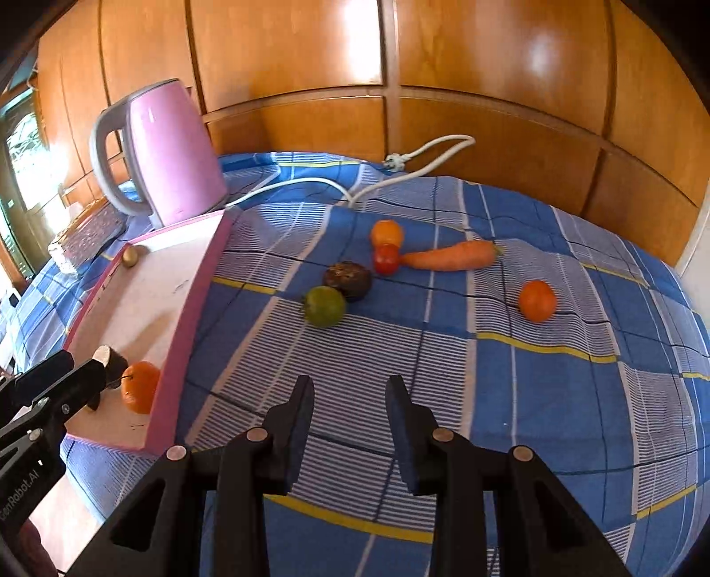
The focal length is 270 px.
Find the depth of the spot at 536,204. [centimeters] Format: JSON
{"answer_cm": 33.5}

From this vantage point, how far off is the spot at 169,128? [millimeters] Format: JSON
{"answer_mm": 246}

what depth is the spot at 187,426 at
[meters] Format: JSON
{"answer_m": 0.156}

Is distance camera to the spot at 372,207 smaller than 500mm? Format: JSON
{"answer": true}

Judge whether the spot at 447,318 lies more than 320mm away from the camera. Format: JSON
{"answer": false}

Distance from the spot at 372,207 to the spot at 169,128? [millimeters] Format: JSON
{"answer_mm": 311}

